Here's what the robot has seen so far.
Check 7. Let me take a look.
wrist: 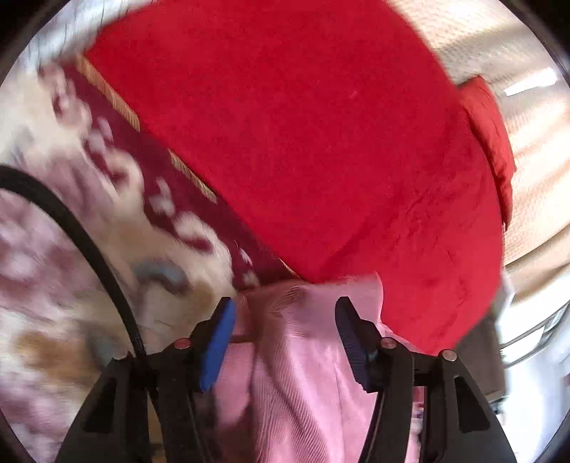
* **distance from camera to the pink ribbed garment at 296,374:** 13.2 centimetres
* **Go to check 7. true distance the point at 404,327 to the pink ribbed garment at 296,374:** 33.4 centimetres
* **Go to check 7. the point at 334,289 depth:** 17.1 centimetres
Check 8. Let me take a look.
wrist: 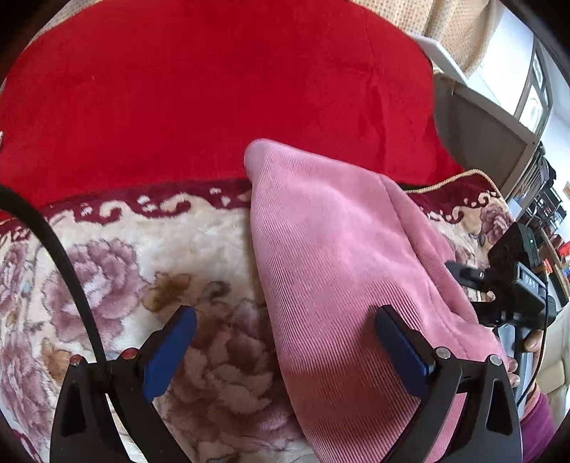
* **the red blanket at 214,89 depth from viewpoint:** 30.5 centimetres
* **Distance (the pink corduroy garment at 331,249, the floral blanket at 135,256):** 19.0 centimetres
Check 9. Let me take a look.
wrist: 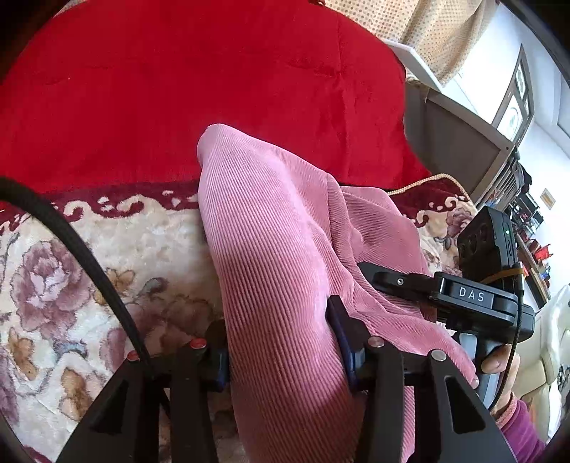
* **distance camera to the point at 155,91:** 28.1 centimetres
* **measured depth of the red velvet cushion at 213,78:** 31.1 centimetres
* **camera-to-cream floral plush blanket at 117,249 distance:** 18.3 centimetres
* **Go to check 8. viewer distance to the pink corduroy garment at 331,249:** 14.5 centimetres
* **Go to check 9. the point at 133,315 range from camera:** 14.8 centimetres
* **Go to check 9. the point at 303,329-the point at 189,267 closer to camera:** the point at 303,329
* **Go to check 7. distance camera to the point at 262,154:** 24.7 centimetres
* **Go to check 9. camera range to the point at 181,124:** 32.9 centimetres
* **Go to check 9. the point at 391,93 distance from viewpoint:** 47.6 centimetres
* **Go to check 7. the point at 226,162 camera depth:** 24.3 centimetres
